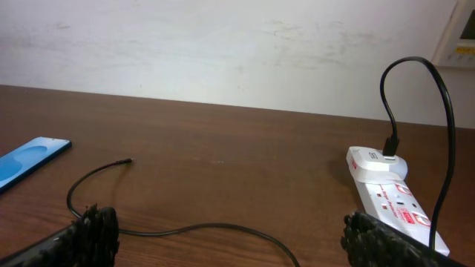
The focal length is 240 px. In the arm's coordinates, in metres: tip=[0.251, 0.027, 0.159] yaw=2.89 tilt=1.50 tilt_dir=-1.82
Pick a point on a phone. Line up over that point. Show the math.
Phone: pixel (20, 162)
Where the gripper would land: below the picture
Offset right in the picture ≈ -0.342 m
Offset up in the picture ≈ 0.241 m
Picture right, in the arm's axes = (cos(yaw), sin(yaw)) = (cos(2.89), sin(2.89)) = (-0.969, 0.249)
Picture up, in the arm's axes = (-sin(yaw), cos(yaw)) = (-0.249, -0.969)
Move = offset right · picture right + offset up · picture up = -0.342 · (-0.969, 0.249) + 0.241 · (-0.249, -0.969) = (0.271, -0.319) m
Goal = tip + move = (0.251, 0.027) + (0.271, -0.319) = (0.522, -0.292) m
Length of the move = √(0.271² + (-0.319)²) = 0.419 m
Lined up already (within 0.02 m)? 0.419 ≥ 0.02, so no
